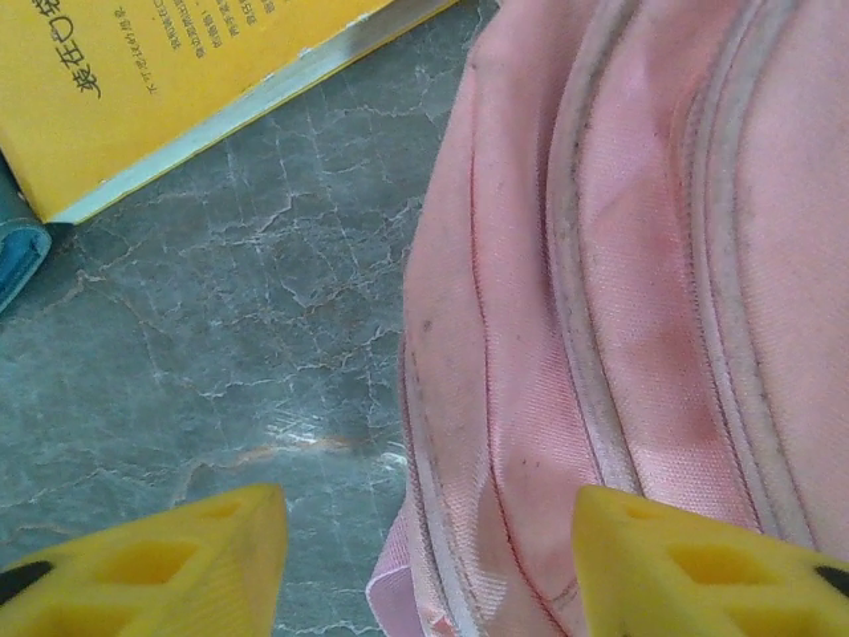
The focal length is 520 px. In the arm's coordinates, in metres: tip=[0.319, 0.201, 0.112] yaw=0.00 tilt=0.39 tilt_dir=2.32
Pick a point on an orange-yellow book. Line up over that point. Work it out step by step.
Orange-yellow book: pixel (173, 80)
Where the gripper would land: (469, 436)
Error right in the image ≈ -0.111 m
Error up in the image ≈ 0.099 m
Image right, in the arm's axes = (cos(yaw), sin(yaw)) = (cos(0.00), sin(0.00)) = (1.000, 0.000)
Image up, in the arm's axes = (-sin(yaw), cos(yaw)) = (0.000, 1.000)
Move = error right · image right + error up · image up = -0.111 · (1.000, 0.000) + 0.099 · (0.000, 1.000) = (-0.111, 0.099) m
Target = tip + move = (0.319, 0.201) + (-0.111, 0.099) = (0.208, 0.300) m
Length of the move = √((-0.111)² + 0.099²) = 0.149 m
Already lined up (within 0.02 m)? 0.149 ≥ 0.02, so no
